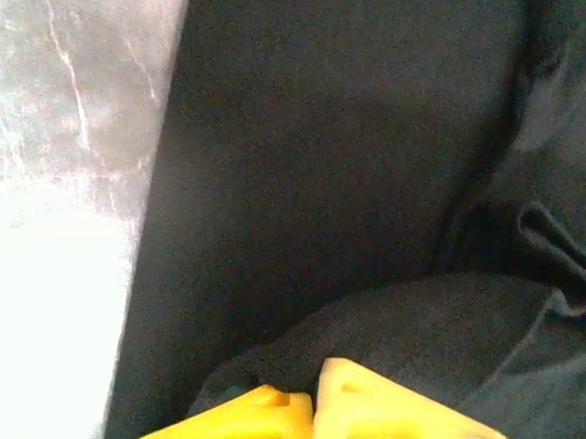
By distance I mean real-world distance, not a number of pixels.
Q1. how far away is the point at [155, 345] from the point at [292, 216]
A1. 5.6 cm

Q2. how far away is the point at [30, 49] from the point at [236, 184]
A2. 5.8 cm

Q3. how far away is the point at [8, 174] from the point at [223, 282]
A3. 6.3 cm

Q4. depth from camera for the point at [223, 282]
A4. 14.9 cm

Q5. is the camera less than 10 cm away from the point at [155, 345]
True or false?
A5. False

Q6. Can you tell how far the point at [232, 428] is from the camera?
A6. 7.2 cm

